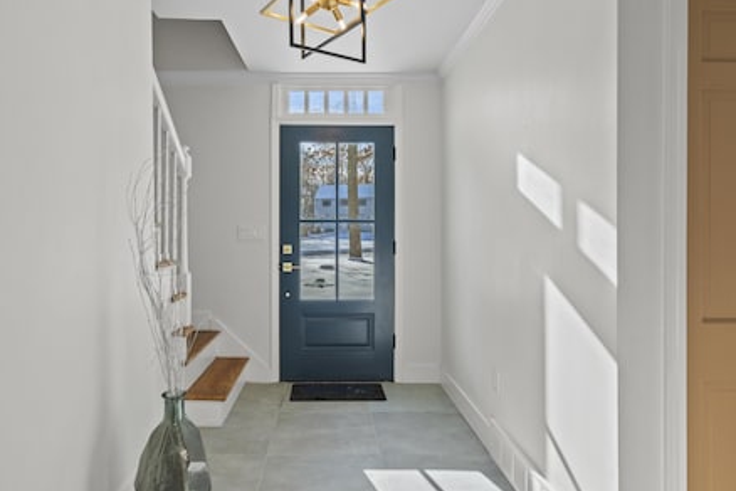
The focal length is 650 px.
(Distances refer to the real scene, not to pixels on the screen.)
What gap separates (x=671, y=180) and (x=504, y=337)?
4.98 feet

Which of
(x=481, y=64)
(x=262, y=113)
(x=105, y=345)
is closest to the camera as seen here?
(x=105, y=345)

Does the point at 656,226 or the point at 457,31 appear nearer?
the point at 656,226

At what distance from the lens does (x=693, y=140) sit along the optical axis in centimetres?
208

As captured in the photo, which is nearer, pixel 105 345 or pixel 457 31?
pixel 105 345

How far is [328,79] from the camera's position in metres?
5.08

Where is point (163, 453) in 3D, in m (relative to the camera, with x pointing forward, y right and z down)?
(2.37, -0.76, 0.77)

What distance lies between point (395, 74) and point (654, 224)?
3388mm

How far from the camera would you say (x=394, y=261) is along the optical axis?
5.17 meters

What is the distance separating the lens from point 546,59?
105 inches

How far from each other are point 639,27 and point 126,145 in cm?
201

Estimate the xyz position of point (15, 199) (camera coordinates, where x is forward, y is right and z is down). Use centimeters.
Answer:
(174, -98, -13)

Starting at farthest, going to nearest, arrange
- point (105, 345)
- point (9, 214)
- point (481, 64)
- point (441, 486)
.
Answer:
point (481, 64) → point (441, 486) → point (105, 345) → point (9, 214)

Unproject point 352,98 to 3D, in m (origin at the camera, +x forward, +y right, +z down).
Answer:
(5.15, -0.13, -1.18)

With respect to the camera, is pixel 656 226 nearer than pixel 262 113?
Yes

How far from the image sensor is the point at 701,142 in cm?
209

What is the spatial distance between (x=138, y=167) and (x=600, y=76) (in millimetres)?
1970

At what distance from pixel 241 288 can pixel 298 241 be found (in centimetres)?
58

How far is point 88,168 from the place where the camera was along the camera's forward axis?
2276 millimetres

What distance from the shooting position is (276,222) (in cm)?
508

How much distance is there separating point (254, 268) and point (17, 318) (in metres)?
3.32

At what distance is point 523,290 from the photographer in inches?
119

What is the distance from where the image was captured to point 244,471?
326cm
